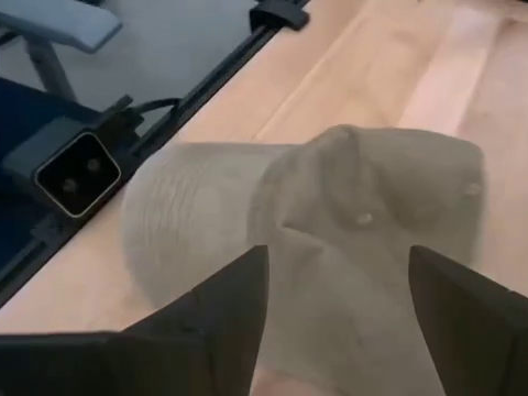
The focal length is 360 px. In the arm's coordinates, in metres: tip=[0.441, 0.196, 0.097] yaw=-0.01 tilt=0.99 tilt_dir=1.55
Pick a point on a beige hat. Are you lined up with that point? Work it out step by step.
Beige hat: pixel (359, 194)
Where the gripper would land if lowered vertically: (332, 316)
Gap right in the image ≈ 0.018 m
Gap up in the image ≈ 0.069 m
Image right, in the arm's axes = (cos(yaw), sin(yaw)) = (cos(-0.01), sin(-0.01)) = (1.000, -0.010)
Image up, in the arm's axes = (-sin(yaw), cos(yaw)) = (0.010, 1.000)
Move = gap right × image right + gap up × image up = 0.018 × (1.000, -0.010) + 0.069 × (0.010, 1.000) = (0.019, 0.069) m
Goal = tip + move = (0.441, 0.196) + (0.019, 0.069) = (0.460, 0.265) m
Distance to move = √(0.019² + 0.069²) = 0.072 m
Lined up (within 0.02 m)? 0.072 ≥ 0.02, so no
